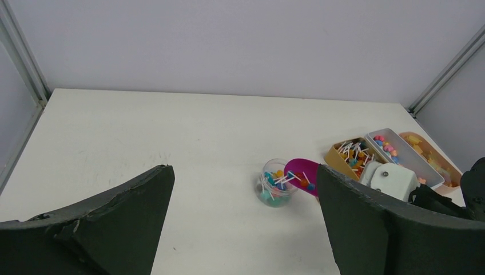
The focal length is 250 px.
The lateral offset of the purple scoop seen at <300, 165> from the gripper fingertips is 4 inches to the right.
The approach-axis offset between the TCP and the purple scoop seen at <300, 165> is 7 inches.
